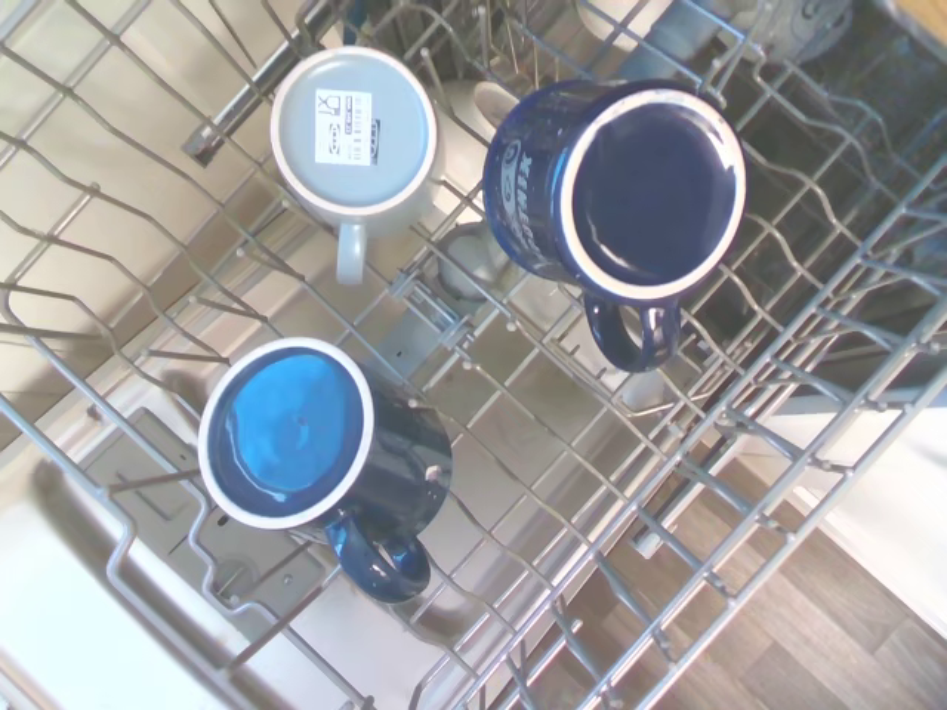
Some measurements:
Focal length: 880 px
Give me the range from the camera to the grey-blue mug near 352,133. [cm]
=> Somewhere near 41.1 cm.
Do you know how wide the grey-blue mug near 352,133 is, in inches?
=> Approximately 2.9 in.
